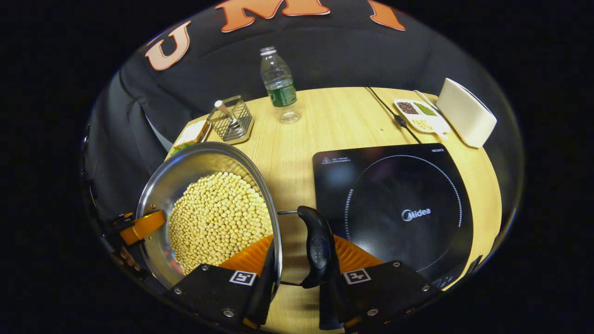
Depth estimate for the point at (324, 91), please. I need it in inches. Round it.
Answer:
14 inches
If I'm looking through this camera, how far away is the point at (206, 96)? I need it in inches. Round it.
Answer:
18 inches
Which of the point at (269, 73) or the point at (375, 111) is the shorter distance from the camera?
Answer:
The point at (269, 73)
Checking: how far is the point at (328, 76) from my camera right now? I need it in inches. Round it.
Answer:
16 inches
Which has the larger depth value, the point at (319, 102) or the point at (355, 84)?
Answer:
The point at (355, 84)
